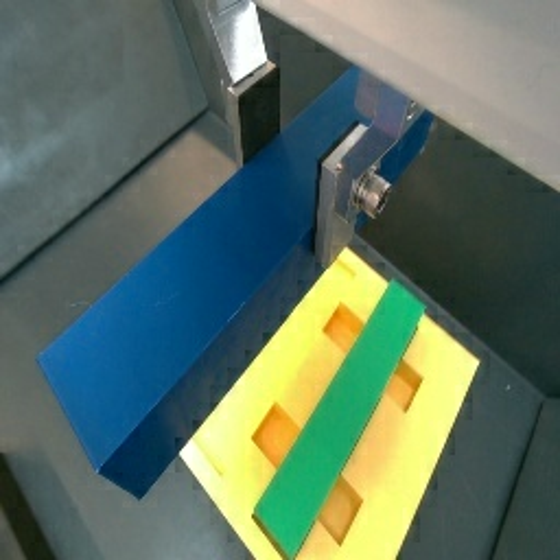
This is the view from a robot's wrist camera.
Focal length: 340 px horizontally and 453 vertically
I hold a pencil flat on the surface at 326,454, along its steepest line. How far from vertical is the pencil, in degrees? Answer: roughly 88 deg
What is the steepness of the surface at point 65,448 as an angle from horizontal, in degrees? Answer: roughly 0 deg
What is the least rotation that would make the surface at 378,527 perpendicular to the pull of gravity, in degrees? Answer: roughly 2 deg
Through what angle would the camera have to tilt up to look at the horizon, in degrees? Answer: roughly 57 deg
